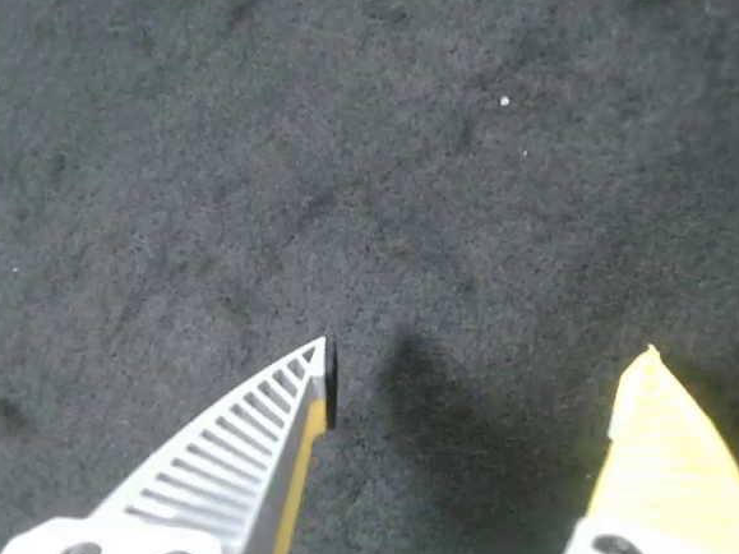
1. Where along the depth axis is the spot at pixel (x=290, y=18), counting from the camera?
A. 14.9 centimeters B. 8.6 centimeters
A
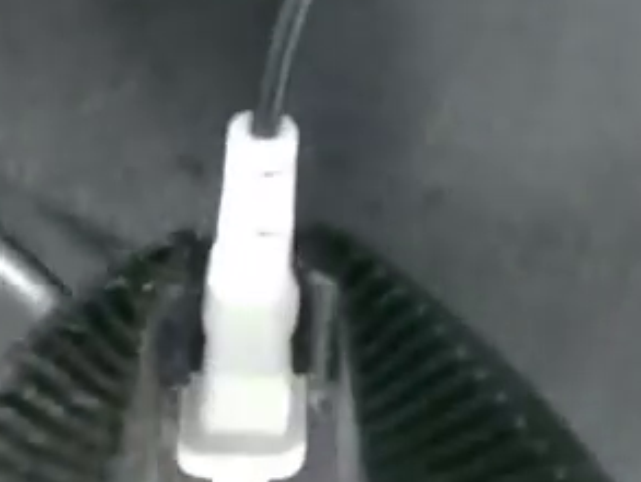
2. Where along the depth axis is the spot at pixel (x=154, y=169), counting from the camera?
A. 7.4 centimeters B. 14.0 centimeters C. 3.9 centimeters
B
